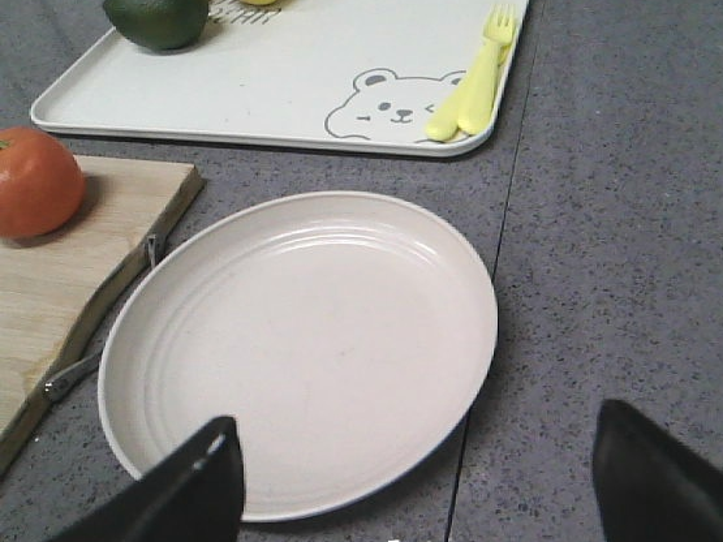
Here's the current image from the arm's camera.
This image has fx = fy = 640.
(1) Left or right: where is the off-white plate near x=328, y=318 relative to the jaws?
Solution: left
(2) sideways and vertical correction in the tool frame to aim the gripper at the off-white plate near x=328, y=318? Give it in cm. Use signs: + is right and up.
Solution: [-5.1, -7.2]
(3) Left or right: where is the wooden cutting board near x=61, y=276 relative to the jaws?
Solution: left
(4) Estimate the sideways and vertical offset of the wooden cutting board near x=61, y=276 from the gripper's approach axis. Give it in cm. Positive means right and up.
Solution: [-21.2, -6.1]
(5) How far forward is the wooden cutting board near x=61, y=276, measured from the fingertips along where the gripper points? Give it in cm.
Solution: 25.8
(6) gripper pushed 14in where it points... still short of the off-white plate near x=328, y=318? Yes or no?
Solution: no
